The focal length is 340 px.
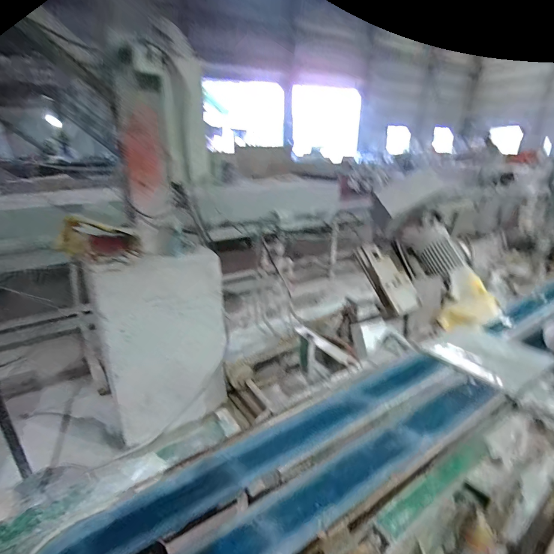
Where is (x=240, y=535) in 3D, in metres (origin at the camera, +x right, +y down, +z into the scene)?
(-0.065, 0.456, 0.578)

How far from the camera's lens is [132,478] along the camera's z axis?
70.6cm

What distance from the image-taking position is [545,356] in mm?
1029

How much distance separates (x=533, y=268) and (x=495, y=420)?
1.223 meters

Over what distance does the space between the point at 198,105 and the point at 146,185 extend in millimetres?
451

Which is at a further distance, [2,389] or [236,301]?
[236,301]

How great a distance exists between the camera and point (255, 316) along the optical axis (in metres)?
2.442

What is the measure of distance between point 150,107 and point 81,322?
49.62 inches

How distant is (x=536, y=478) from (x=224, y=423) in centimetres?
99.8

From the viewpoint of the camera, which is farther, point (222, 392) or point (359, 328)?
point (222, 392)

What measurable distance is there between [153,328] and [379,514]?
1.061m

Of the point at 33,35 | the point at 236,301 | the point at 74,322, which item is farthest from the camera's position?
the point at 236,301

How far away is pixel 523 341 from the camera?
119.1 centimetres

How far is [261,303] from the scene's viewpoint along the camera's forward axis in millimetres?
2392

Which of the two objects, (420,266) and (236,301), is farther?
(236,301)

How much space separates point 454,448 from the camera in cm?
75.5

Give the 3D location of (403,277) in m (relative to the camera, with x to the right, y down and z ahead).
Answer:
(0.524, 0.002, 1.395)

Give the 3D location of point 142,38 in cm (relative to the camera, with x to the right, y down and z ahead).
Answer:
(-46.1, -81.7, 117.6)

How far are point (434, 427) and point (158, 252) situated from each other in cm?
111.4

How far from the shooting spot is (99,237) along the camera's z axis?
1278mm

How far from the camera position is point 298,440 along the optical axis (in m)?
0.780

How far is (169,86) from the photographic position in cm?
128.1

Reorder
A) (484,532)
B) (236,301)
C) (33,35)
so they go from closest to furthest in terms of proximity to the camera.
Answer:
(484,532)
(33,35)
(236,301)
